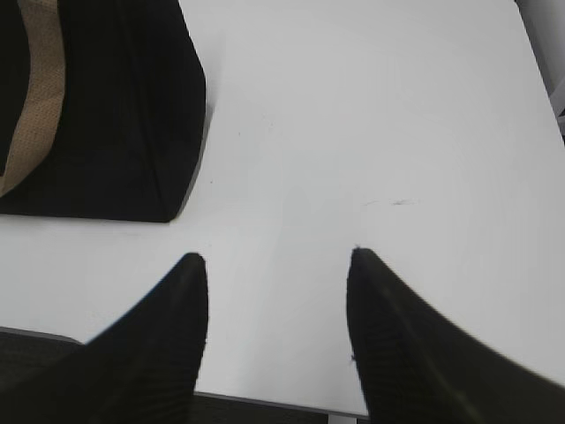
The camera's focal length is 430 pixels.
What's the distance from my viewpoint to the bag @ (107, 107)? 30 cm
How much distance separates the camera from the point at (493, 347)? 34 cm
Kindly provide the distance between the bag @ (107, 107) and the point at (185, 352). 24 cm
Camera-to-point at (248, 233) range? 38 cm
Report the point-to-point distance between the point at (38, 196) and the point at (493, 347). 38 cm
